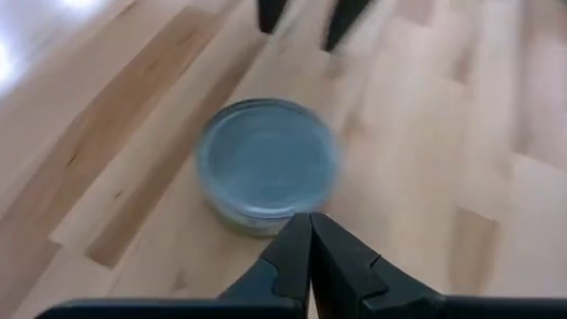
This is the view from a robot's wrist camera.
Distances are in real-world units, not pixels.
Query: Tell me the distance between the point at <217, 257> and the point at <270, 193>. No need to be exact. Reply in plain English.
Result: Straight-line distance, the point at <217, 257> to the point at <270, 193>: 5 centimeters.
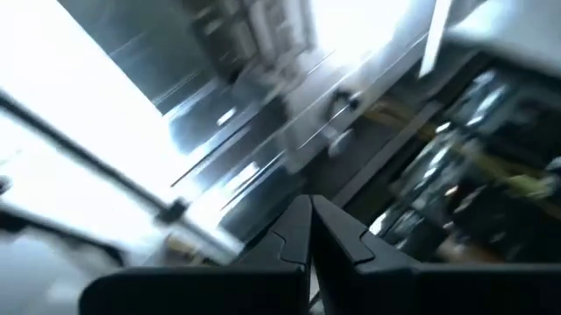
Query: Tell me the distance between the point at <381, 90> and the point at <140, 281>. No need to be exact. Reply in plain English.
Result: Straight-line distance, the point at <381, 90> to the point at <140, 281>: 345 centimeters.
